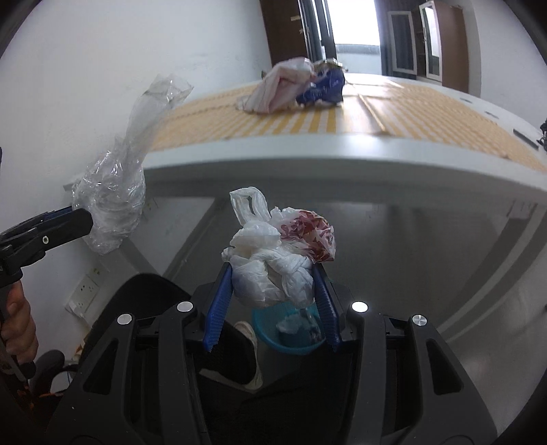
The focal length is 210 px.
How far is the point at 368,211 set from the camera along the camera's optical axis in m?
1.114

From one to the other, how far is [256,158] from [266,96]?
0.630 ft

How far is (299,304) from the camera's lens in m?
0.103

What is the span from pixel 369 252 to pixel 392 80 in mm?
831

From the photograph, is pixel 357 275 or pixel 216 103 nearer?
pixel 216 103

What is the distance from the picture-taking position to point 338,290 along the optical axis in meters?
0.086

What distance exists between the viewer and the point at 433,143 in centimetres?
16.4

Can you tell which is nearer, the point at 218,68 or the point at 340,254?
the point at 340,254

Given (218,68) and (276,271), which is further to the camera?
(218,68)

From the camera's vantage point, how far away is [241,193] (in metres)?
0.130

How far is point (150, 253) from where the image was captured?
848mm

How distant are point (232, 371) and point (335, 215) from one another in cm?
92.6

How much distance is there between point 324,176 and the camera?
18.1cm

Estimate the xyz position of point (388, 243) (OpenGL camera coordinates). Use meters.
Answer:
(0.568, -0.125, -0.916)

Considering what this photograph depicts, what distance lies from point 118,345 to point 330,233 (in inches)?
4.72

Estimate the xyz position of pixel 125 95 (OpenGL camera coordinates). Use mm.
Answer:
(-598, 498, -589)

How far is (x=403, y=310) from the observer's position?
65.3cm

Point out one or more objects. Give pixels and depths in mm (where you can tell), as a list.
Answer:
- dark chair (143, 301)
- wall socket (81, 294)
- blue basket (291, 328): 642 mm
